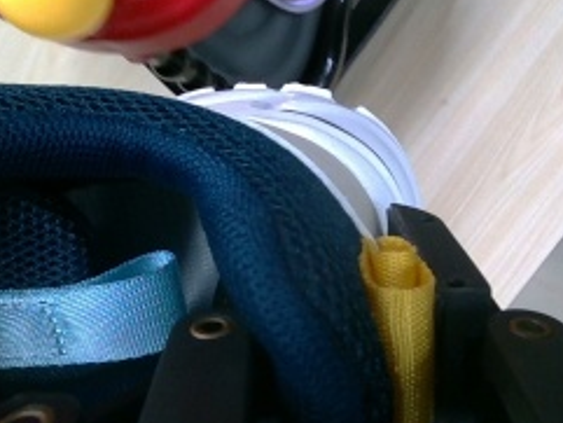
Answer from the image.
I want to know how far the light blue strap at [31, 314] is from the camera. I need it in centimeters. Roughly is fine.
9

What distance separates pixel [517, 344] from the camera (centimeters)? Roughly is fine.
7

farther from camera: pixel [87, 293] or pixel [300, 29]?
pixel [300, 29]

